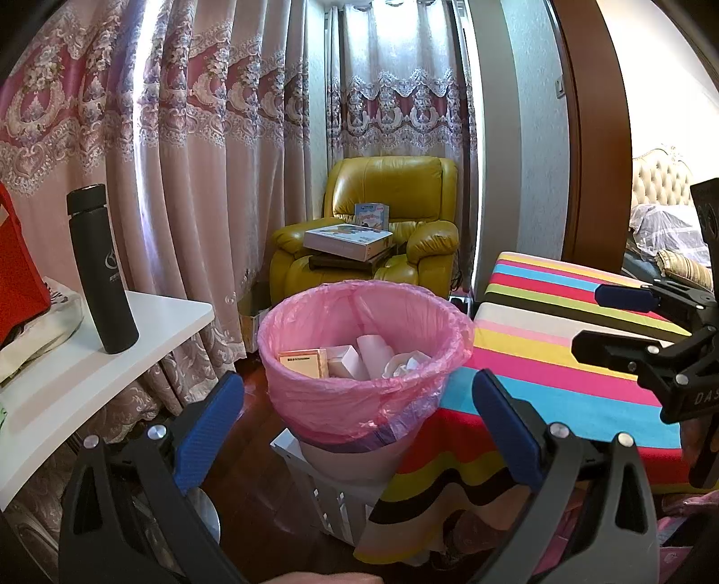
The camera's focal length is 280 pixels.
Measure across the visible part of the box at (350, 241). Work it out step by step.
Actual size ≈ 37.9 cm
Edge pixels: (305, 232), (386, 248)
Apparent size = √((386 − 305)² + (248 − 232)²) = 83 px
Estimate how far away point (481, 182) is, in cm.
158.1
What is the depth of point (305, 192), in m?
1.590
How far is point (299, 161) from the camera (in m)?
1.481
